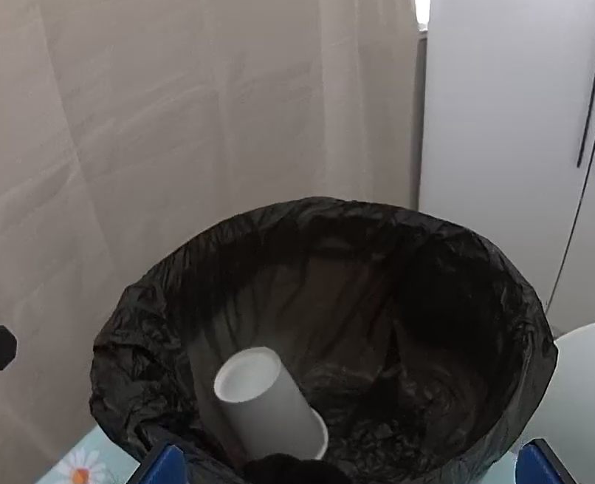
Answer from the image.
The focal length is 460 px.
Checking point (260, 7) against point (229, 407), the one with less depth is point (229, 407).
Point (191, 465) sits 176 millimeters from the camera.
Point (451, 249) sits 302 millimeters from the camera.
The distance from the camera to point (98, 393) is 212 millimeters.
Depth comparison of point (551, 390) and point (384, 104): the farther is point (384, 104).
